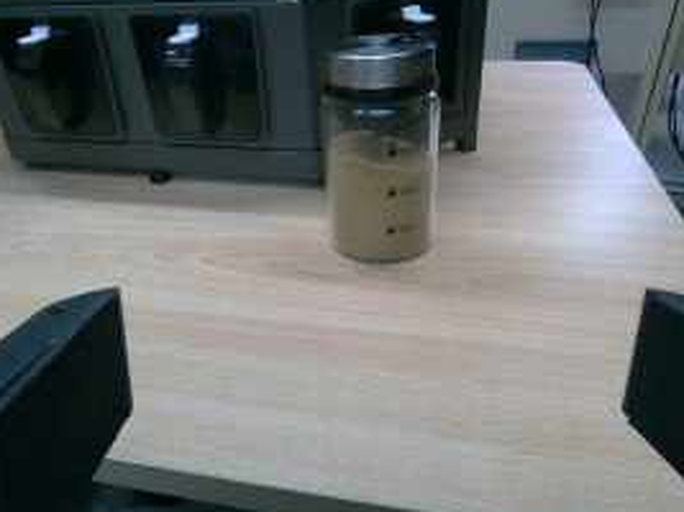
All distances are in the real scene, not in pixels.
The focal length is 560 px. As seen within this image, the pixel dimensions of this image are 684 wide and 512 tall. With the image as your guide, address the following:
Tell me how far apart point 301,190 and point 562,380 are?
210 mm

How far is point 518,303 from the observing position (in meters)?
0.252

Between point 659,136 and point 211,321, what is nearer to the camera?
point 211,321

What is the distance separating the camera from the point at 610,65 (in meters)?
1.576

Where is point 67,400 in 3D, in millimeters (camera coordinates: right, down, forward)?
(-37, 20, 74)

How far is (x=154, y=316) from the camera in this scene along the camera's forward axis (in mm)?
254

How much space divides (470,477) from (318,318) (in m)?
0.099

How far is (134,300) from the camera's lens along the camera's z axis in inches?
10.46

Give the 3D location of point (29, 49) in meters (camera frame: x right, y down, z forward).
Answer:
(-0.195, -0.128, 0.344)

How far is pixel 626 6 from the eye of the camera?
58.85 inches

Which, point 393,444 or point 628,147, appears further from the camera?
point 628,147

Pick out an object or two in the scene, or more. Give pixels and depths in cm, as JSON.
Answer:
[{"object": "steel lid", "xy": [377, 65], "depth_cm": 23.8}]

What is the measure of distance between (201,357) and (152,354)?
0.021 metres

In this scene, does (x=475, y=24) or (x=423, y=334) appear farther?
(x=475, y=24)

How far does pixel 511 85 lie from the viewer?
567mm

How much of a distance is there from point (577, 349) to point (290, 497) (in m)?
0.128

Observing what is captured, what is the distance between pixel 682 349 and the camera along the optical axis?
83 millimetres

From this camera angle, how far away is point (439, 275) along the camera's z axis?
10.79 inches
